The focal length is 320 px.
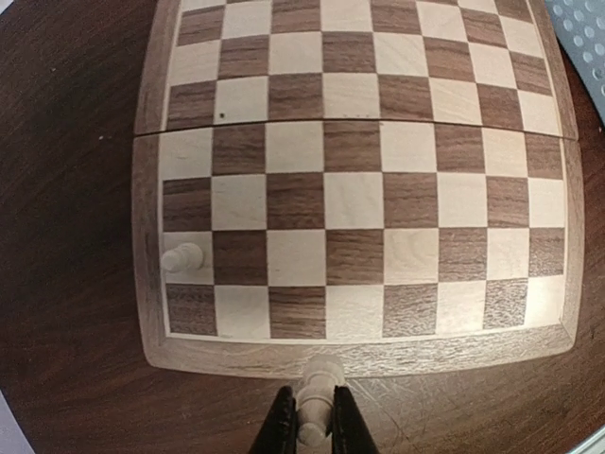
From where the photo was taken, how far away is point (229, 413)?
19.6cm

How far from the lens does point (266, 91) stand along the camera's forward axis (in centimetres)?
16.4

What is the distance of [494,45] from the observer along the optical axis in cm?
15.7

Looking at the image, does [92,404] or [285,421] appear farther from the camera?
[92,404]

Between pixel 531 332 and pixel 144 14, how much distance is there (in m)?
0.367

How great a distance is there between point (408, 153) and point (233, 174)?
0.310ft

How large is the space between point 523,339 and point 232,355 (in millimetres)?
178

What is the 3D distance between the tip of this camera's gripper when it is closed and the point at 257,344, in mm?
82

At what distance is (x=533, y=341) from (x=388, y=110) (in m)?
0.168

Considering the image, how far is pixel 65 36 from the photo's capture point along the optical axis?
0.645ft

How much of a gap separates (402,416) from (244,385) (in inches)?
4.36

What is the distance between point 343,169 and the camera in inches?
6.43

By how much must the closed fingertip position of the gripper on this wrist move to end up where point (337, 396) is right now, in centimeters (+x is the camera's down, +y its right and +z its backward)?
(-0.7, 0.7, 0.9)

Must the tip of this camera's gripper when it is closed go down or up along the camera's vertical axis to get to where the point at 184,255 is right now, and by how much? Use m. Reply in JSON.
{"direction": "up", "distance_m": 0.043}

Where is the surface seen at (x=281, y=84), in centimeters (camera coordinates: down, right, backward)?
(-8.4, -1.7, -16.4)

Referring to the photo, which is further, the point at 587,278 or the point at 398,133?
the point at 587,278

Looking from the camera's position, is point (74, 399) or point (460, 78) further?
point (74, 399)

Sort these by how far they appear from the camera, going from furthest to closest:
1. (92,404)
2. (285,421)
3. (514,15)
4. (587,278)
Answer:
(92,404)
(587,278)
(514,15)
(285,421)

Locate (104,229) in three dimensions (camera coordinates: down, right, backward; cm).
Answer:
(-0.5, -15.0, -19.7)

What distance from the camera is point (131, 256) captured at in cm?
19.7

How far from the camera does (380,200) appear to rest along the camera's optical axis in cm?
16.3

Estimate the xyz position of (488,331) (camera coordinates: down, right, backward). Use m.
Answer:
(0.056, 0.104, -0.163)

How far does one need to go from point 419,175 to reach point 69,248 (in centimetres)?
25.3

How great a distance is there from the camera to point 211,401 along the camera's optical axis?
197 mm

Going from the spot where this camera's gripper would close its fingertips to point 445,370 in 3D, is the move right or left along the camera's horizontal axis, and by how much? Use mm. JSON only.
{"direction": "right", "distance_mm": 78}

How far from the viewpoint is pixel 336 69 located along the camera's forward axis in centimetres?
16.2

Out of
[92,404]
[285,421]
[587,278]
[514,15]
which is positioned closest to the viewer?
[285,421]
